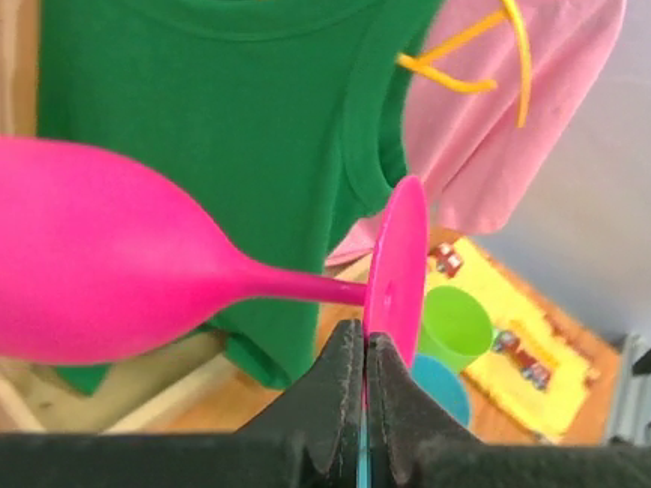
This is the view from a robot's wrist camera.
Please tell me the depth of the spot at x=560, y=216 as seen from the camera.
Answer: It's roughly 87.1 cm from the lens.
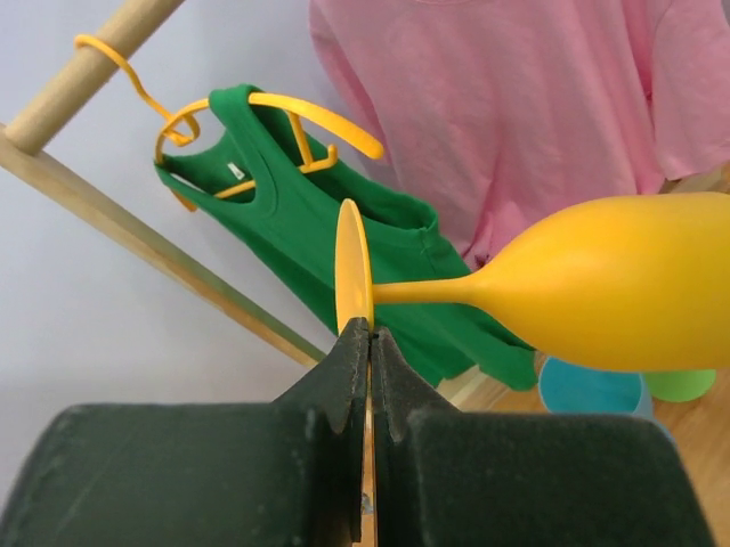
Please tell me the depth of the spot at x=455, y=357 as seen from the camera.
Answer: It's roughly 63.7 cm from the lens.
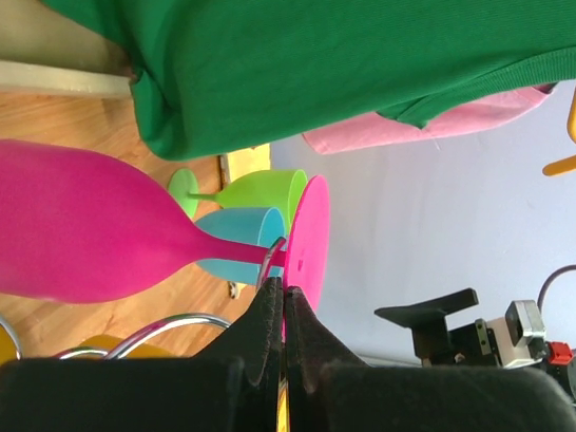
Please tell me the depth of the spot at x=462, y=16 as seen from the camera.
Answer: It's roughly 27.0 cm from the lens.
